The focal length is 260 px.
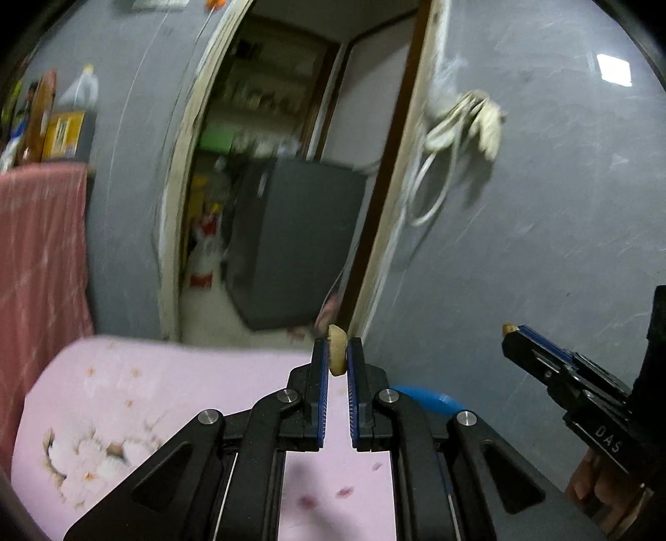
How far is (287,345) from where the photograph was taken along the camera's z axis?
1207 mm

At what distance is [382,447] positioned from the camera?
68 millimetres

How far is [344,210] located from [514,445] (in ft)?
3.958

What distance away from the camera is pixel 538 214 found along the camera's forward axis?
0.537 m

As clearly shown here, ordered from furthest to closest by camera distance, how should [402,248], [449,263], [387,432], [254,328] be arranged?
[254,328]
[402,248]
[449,263]
[387,432]

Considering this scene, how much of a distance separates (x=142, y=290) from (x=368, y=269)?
77.0 cm

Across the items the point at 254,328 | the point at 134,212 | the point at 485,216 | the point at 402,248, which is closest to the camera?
the point at 134,212

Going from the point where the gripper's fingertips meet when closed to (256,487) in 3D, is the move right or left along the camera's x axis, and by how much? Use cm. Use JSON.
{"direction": "left", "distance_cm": 1.9}

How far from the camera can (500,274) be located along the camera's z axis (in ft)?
2.138

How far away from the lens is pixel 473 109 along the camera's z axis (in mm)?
598

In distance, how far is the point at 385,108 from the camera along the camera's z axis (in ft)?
3.630

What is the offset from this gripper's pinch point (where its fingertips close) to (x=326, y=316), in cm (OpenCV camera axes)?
(-3.8, 15.4, 116.8)

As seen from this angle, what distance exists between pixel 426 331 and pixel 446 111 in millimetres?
784

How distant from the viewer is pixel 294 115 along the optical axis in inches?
66.38

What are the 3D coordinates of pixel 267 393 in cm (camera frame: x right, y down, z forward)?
(-8.3, 13.9, 28.5)

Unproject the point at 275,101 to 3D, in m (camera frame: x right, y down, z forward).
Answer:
(-0.452, -1.368, 1.565)

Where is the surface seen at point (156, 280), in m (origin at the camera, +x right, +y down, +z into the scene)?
(-0.468, 0.002, 0.553)

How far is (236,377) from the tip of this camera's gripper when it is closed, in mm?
229

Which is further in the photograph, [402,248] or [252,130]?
[252,130]

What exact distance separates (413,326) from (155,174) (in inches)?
38.25

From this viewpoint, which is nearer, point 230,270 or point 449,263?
point 449,263

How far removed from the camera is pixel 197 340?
105.0 cm

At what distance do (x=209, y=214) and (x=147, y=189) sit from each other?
1019 millimetres

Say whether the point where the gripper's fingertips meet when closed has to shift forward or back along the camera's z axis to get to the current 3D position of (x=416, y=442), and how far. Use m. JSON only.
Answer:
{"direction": "back", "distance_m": 0.071}

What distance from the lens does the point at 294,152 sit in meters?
1.735

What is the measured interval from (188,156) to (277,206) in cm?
52.3
